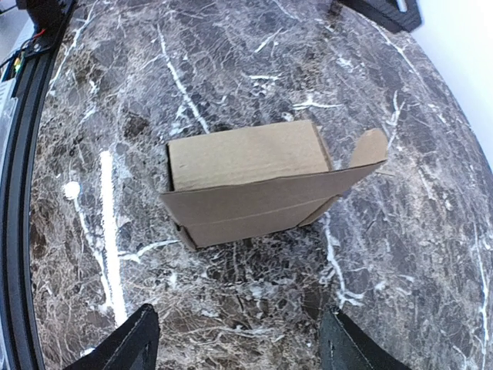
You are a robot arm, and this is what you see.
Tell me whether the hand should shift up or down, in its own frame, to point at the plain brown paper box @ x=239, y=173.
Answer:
You'd move up.
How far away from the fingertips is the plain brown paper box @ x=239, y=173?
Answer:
Close to 9.6 centimetres.
